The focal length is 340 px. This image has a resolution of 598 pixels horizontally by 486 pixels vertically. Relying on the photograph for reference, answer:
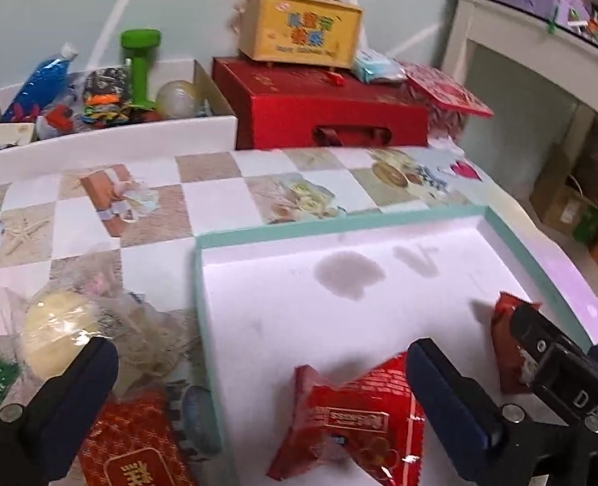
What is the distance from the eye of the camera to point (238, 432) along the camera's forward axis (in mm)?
163

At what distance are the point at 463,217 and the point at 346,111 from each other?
10.01 inches

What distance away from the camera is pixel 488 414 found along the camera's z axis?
0.068 meters

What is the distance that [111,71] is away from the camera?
460mm

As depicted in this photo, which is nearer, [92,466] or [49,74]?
[92,466]

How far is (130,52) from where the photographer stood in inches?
18.25

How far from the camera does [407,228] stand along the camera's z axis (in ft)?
0.971

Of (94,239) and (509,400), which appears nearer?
(509,400)

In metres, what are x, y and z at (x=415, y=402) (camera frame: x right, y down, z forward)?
(0.056, 0.073, 0.140)

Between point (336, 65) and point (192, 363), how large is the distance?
57.9 cm

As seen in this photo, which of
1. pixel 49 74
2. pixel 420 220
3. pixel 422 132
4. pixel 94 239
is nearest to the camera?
pixel 94 239

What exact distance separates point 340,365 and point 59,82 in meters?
0.575

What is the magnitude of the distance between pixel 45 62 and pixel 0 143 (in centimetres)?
16.9

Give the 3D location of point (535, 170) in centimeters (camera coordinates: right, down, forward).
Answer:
(120.4, -35.6, 138.8)

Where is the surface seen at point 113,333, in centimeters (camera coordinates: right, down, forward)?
(-9.7, 4.9, 15.7)

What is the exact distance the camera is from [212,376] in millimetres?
161

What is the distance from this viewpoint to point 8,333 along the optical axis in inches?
6.50

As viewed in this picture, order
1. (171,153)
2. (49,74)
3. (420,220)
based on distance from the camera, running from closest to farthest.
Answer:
(420,220) → (171,153) → (49,74)

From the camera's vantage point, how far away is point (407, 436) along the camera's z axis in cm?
12.8

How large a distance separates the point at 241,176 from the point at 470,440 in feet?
0.999

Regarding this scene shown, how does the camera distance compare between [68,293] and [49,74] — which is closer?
[68,293]

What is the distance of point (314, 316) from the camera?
0.751 ft

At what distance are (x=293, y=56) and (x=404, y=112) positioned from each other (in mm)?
216
